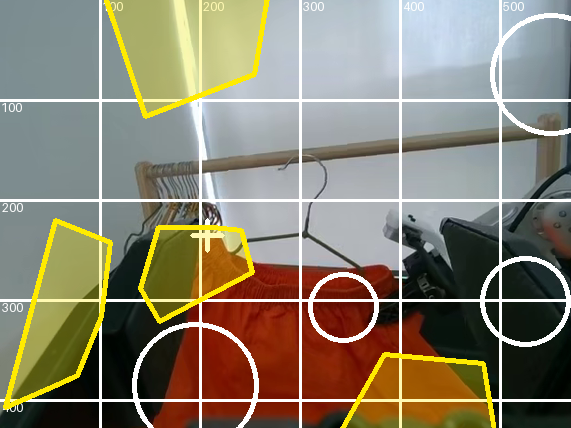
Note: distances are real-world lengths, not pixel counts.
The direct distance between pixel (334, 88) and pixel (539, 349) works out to 101.6 centimetres.
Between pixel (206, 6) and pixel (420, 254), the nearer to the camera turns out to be pixel (420, 254).
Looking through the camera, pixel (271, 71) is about 105.1 centimetres away.
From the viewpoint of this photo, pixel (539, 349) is 6.7 centimetres away.
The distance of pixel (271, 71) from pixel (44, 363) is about 108.2 centimetres.
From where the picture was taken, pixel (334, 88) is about 100.9 centimetres away.
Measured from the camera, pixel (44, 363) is 6.1 centimetres away.
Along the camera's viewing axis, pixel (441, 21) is 88.7 centimetres out.
